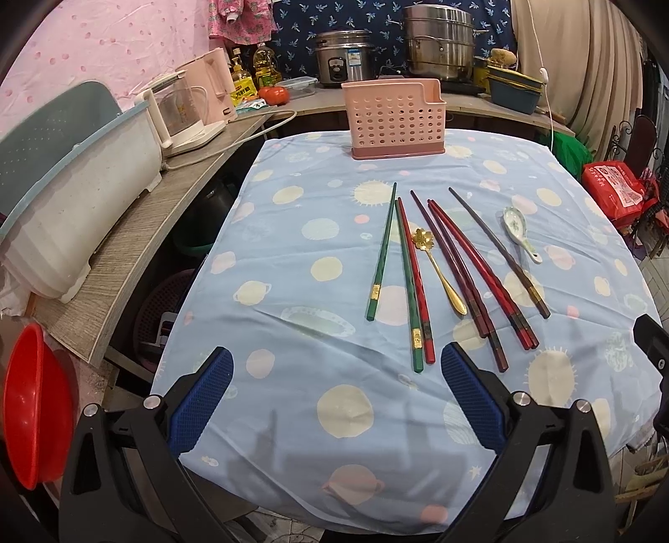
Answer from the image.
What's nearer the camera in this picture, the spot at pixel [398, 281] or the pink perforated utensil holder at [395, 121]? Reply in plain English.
The spot at pixel [398, 281] is the nearer one.
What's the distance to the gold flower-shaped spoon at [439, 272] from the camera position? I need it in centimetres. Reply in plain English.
About 26.1 cm.
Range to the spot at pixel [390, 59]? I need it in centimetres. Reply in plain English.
Somewhere near 93.9 cm.
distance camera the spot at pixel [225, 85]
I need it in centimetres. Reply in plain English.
Maybe 52.4 cm.
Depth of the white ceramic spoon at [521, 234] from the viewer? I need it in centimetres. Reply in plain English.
Depth: 27.3 cm.
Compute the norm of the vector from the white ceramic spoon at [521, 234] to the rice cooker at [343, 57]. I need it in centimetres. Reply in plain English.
It's about 91.8 cm.
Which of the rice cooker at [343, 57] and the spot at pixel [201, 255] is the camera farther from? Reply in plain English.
The farther one is the rice cooker at [343, 57].
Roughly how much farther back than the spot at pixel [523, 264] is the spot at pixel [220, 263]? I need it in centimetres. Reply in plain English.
The spot at pixel [220, 263] is 7.8 cm farther back.
